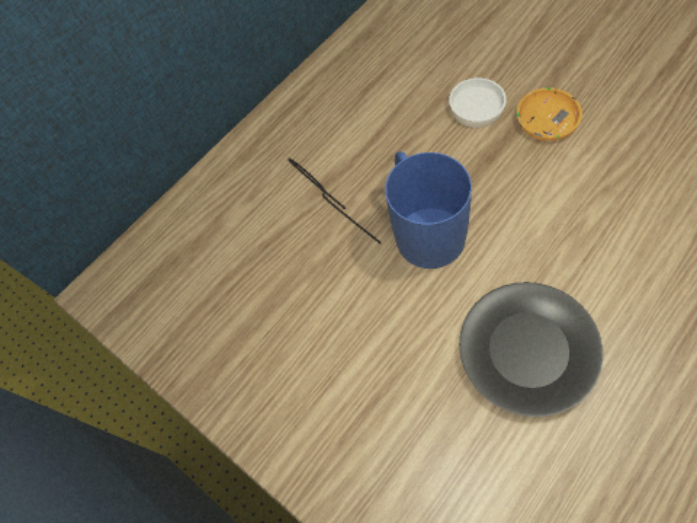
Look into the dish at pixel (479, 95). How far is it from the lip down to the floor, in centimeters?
1.3
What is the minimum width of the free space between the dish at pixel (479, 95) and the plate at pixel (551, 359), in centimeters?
25.6
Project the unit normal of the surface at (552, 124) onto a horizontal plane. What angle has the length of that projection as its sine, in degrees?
0
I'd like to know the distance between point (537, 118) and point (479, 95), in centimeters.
9.4
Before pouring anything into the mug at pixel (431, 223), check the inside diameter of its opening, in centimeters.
9.7
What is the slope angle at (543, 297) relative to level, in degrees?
15
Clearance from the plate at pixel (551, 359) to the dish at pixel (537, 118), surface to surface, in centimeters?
22.5
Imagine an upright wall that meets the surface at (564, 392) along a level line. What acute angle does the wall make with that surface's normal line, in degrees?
17
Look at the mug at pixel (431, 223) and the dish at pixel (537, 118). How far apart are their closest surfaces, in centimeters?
16.3
